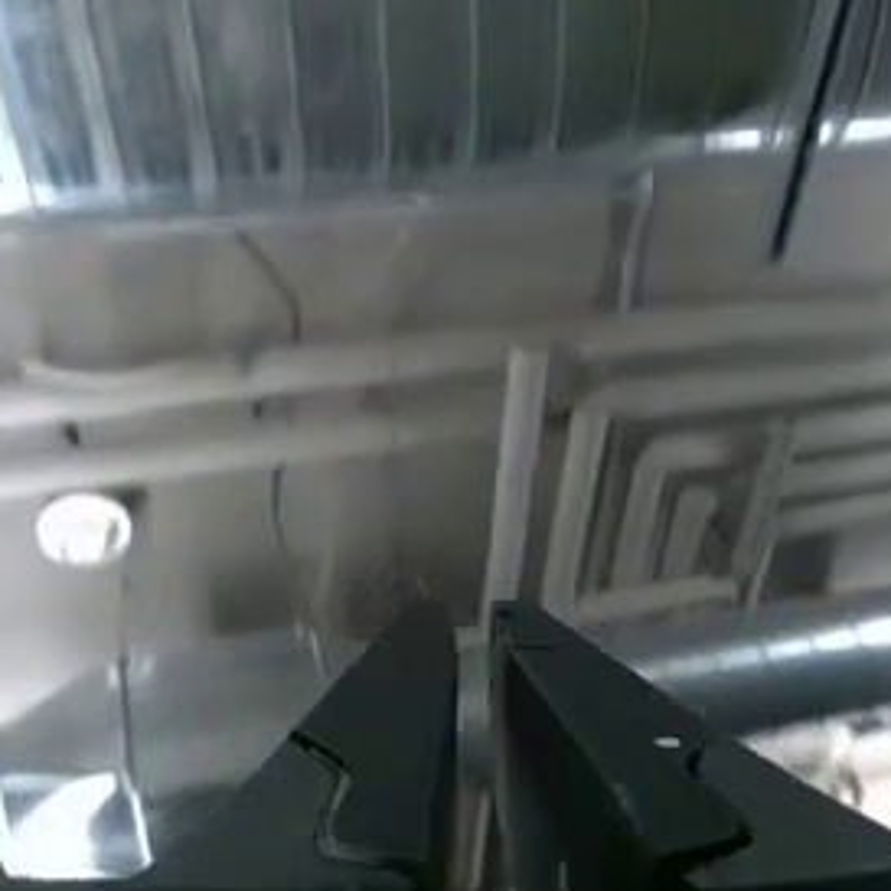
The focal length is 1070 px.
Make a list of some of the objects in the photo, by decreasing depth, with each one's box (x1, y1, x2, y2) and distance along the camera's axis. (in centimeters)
white pipe: [578, 574, 738, 627]; 173.9 cm
white pipe: [728, 421, 796, 591]; 169.3 cm
white pipe: [656, 486, 718, 578]; 163.5 cm
round white ceiling lamp: [36, 493, 134, 568]; 140.4 cm
white pipe: [480, 349, 548, 627]; 139.5 cm

